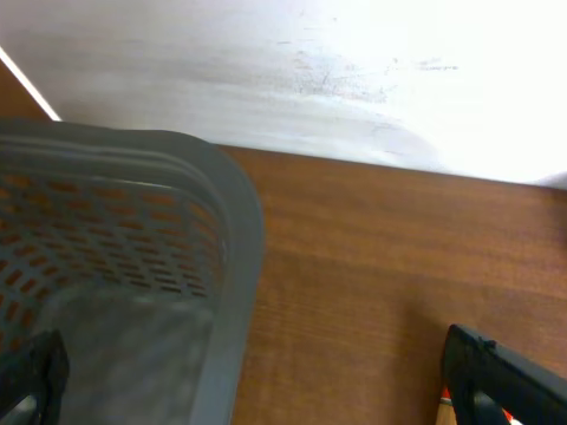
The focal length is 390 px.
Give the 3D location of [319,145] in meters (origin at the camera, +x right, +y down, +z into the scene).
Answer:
(0.049, -0.093, 0.542)

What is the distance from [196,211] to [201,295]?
18.9 cm

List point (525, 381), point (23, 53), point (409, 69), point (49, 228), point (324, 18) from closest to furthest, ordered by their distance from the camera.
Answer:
point (525, 381), point (49, 228), point (324, 18), point (409, 69), point (23, 53)

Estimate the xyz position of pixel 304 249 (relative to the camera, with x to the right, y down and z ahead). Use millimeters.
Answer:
(25, 47, 492)

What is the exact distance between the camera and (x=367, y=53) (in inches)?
15.59

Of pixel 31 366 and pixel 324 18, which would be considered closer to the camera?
pixel 31 366

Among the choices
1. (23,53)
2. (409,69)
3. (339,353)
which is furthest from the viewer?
(23,53)

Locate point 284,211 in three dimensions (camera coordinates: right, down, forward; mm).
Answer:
(0, -1, 518)

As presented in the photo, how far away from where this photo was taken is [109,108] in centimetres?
54.9

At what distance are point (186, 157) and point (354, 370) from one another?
1.054 feet

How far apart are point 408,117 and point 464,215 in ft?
0.501

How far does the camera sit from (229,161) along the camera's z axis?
21.2 cm

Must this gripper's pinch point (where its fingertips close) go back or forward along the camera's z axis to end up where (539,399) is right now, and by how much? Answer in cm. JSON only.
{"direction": "back", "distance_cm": 2.9}

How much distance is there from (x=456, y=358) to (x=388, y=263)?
0.404 meters

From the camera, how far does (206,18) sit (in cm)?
39.0

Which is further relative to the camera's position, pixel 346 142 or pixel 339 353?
pixel 346 142

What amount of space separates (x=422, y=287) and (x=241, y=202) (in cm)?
34.0

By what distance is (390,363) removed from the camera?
0.428m

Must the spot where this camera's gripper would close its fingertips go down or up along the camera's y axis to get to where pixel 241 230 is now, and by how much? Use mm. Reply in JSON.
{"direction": "up", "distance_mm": 25}

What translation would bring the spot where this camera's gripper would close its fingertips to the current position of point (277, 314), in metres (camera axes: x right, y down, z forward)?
(-0.001, 0.087, 0.359)

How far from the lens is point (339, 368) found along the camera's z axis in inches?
16.74

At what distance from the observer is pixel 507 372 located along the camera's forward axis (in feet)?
0.241

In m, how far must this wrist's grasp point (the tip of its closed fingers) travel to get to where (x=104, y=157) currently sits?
0.176

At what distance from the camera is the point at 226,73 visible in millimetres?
453

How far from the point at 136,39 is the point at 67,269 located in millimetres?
271

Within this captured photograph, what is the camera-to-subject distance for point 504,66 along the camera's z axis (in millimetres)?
383

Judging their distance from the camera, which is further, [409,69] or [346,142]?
[346,142]
